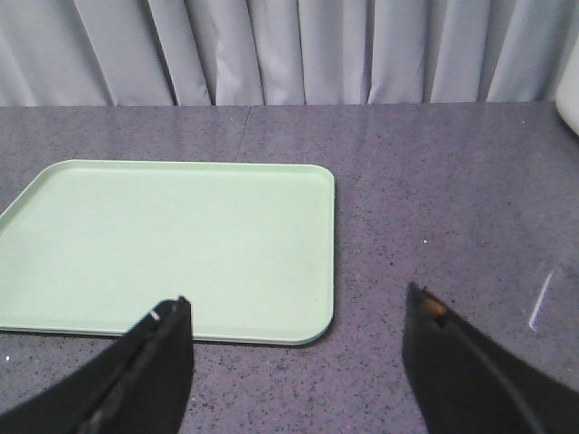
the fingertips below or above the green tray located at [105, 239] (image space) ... Below.
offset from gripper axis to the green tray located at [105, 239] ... Left by 20.0 cm, down by 13.0 cm.
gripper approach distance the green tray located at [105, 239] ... 33.8 cm.
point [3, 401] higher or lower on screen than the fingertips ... Lower.
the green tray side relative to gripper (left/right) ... Left.
